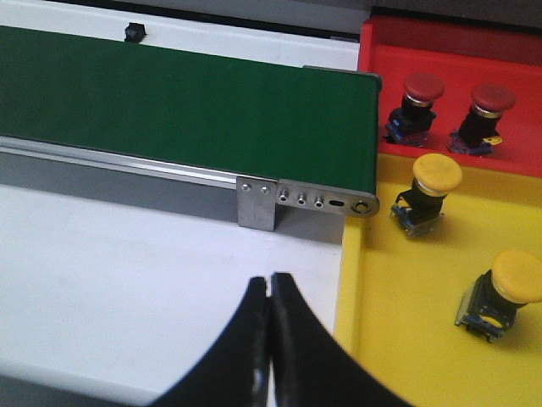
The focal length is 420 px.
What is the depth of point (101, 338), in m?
0.316
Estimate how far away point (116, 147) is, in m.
0.342
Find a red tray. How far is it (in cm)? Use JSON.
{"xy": [469, 55], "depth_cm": 55.1}
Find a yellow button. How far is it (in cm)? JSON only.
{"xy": [517, 270], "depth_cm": 27.2}
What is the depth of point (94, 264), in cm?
35.4
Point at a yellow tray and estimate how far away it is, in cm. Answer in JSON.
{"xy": [403, 284], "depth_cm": 34.8}
